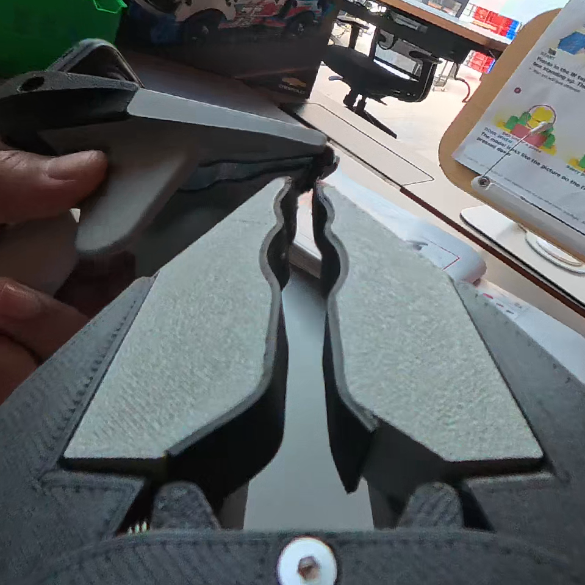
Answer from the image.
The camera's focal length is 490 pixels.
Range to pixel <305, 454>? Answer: Looks like 27.9 cm.
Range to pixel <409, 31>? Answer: Looks like 191.0 cm.
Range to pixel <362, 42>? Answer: Looks like 339.1 cm.
